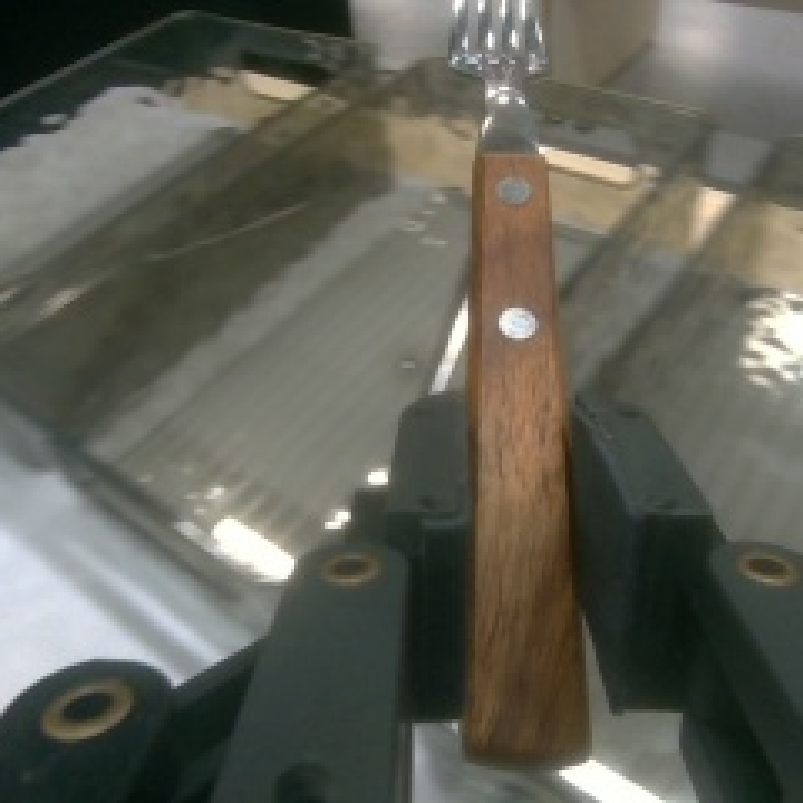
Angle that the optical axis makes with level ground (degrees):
46
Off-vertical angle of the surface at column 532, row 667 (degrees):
78
